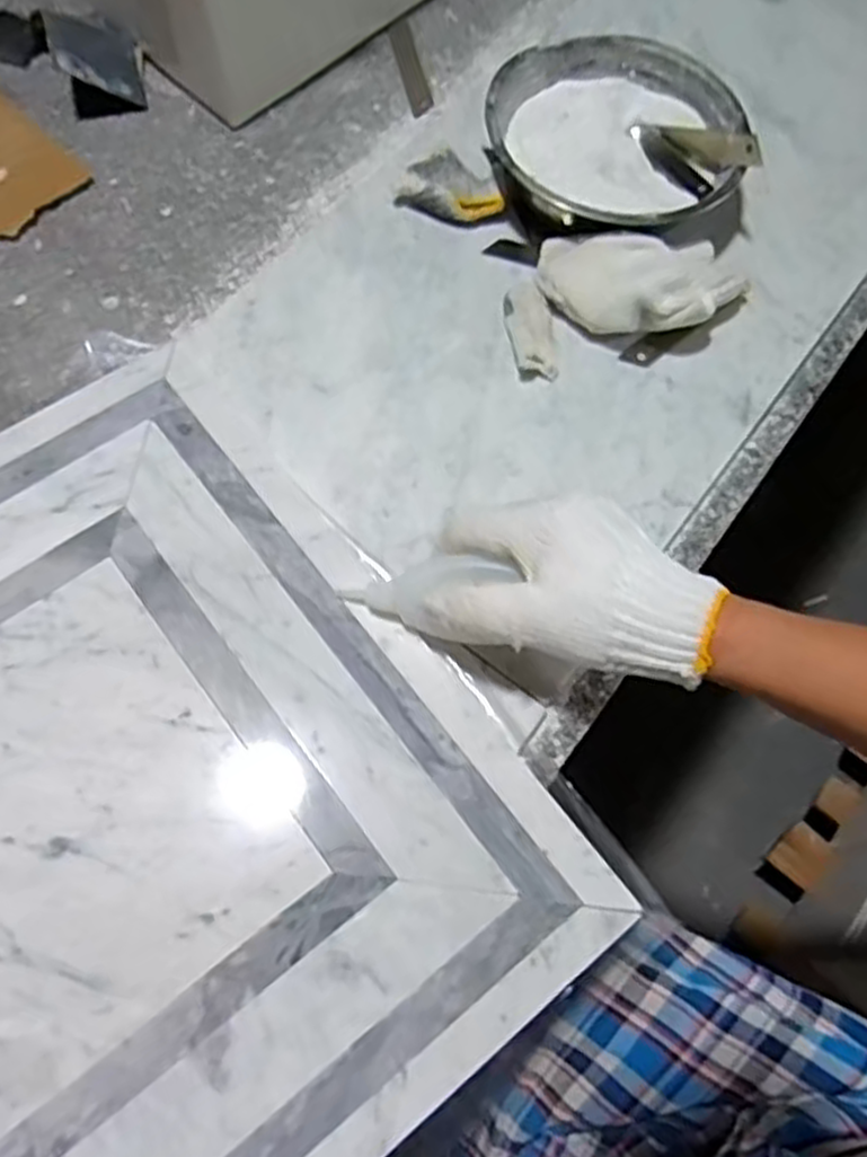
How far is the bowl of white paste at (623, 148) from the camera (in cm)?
54.7
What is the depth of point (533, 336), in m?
0.515
